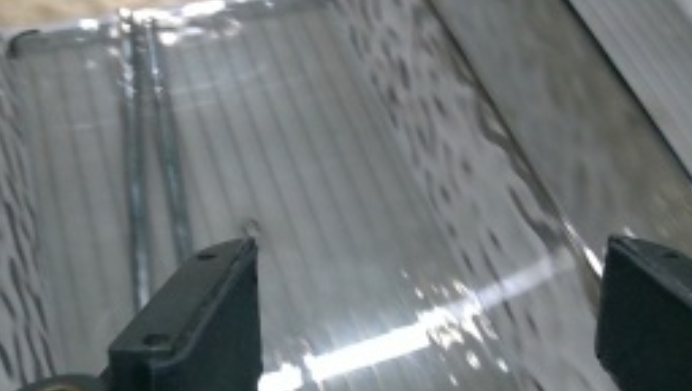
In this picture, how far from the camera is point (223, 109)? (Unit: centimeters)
26.4
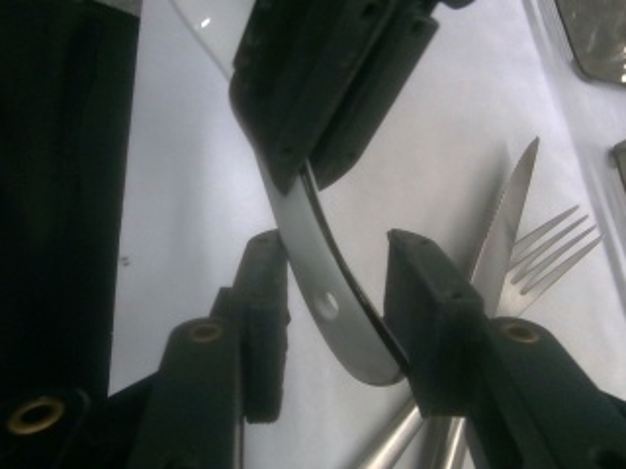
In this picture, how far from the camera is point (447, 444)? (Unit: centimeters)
14.1
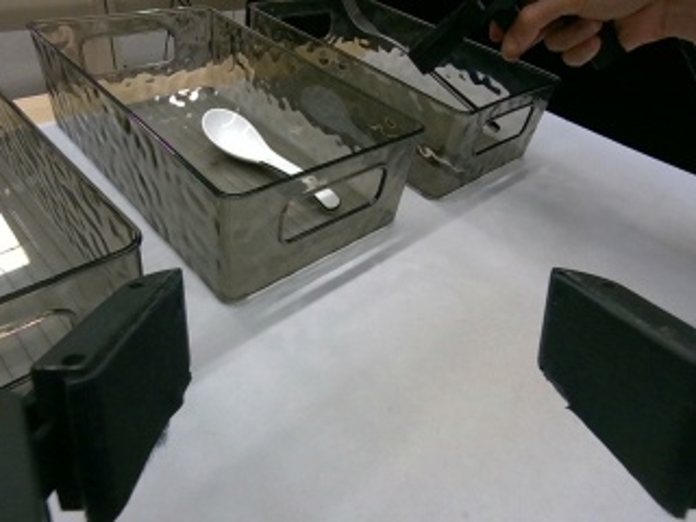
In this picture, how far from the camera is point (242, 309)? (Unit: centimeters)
26.6
